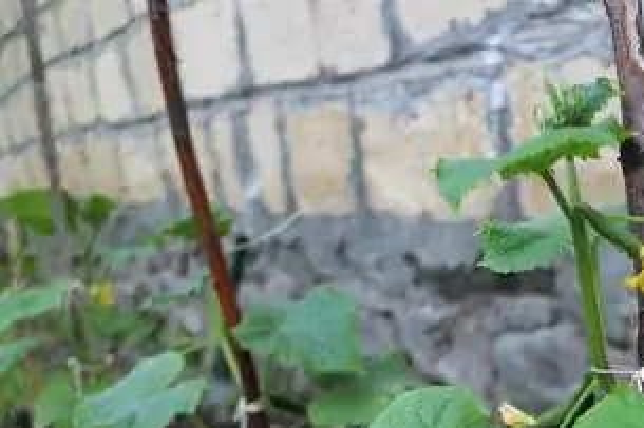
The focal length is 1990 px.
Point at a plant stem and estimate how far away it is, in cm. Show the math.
Location: (583, 270)
Edges: (569, 161), (607, 391)
Size in pixels = √((607 − 569)² + (391 − 161)²) = 233 px
Physical size ≈ 9.3 cm
Distance from the camera = focal length × physical size / size in pixels = 1990 × 9.3 / 233 = 79.4 cm
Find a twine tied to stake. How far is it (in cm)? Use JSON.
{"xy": [636, 376], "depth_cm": 78.9}
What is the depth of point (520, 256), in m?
0.851
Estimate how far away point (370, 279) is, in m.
1.611
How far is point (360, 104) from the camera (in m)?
1.565
